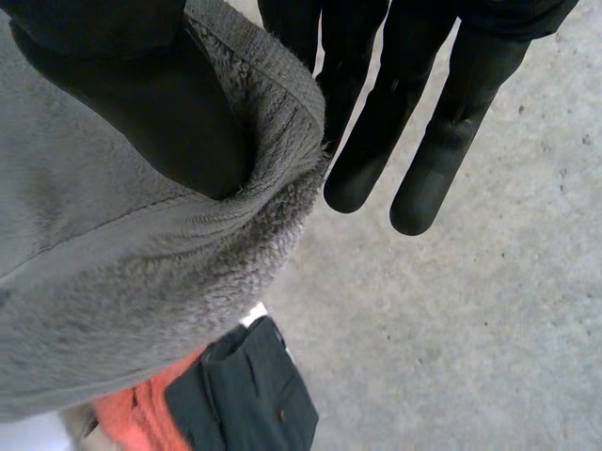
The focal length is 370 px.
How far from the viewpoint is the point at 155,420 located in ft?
1.135

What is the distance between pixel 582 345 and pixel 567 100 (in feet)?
1.371

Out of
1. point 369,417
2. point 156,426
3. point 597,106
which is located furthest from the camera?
point 369,417

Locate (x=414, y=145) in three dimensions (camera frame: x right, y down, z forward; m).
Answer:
(0.208, -0.138, 0.661)

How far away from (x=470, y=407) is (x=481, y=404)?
0.066 ft

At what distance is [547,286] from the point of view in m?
0.638

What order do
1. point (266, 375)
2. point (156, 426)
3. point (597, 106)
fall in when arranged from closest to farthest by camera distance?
point (156, 426) < point (266, 375) < point (597, 106)

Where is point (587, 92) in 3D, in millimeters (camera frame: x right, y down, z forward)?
(453, -204, 574)

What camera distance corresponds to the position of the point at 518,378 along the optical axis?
0.679 m

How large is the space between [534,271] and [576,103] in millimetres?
281

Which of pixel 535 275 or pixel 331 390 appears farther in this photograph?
pixel 331 390

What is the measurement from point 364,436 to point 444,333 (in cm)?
29.8

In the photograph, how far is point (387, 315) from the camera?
28.76 inches

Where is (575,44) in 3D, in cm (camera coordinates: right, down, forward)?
(42.9, -27.5, 56.8)

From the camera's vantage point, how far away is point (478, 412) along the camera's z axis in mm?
711

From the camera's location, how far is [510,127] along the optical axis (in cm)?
61.2

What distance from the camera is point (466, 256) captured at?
2.192 feet

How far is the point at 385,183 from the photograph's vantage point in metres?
0.687

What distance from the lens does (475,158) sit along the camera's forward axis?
25.04 inches

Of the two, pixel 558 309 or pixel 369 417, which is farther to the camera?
pixel 369 417

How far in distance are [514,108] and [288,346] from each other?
0.627 metres

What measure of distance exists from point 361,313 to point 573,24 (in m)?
0.597
